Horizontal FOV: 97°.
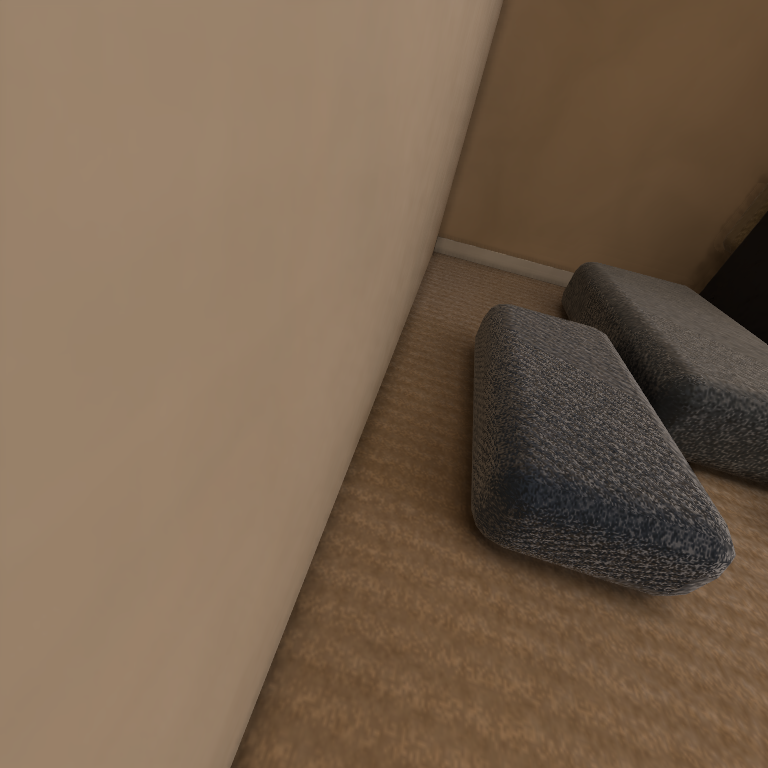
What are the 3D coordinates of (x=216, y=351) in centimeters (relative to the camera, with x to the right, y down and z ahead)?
(-5.0, -1.0, 10.1)

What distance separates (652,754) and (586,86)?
192.9 cm

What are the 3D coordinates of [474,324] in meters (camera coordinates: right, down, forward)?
(0.327, -0.215, 1.224)

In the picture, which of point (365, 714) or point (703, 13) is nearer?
point (365, 714)

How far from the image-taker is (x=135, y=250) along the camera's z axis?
6.5 centimetres

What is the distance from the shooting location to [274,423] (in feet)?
0.555

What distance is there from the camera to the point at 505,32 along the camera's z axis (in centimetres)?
130.4

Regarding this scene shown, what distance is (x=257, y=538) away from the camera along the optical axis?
0.651 feet

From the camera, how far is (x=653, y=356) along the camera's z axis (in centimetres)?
83.2

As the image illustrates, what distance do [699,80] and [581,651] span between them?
192.6cm

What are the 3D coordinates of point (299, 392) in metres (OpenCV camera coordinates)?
(-0.049, 0.005, 0.195)

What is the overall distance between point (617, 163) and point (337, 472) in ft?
5.884

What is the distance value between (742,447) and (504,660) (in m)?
0.737

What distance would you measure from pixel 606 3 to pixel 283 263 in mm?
1892

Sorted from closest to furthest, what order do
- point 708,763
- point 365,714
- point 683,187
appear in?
1. point 365,714
2. point 708,763
3. point 683,187

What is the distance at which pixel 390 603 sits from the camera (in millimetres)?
476

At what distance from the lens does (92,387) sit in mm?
64

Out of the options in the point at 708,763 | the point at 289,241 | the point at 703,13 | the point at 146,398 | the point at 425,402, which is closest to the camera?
the point at 146,398

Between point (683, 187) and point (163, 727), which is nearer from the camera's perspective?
point (163, 727)

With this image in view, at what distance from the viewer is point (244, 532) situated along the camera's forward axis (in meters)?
0.173

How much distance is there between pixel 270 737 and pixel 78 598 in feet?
1.414

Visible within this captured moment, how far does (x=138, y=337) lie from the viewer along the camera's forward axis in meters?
0.071
